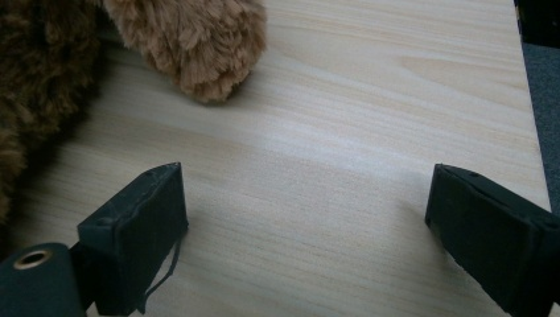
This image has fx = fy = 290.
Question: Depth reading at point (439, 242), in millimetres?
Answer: around 99 mm

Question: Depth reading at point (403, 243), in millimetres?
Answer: around 99 mm

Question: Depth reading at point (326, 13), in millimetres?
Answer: around 156 mm

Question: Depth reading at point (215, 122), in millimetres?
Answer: around 124 mm

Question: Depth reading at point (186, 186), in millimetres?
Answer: around 110 mm

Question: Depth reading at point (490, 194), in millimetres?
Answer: around 66 mm

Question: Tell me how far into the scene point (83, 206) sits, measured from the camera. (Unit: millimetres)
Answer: around 107 mm

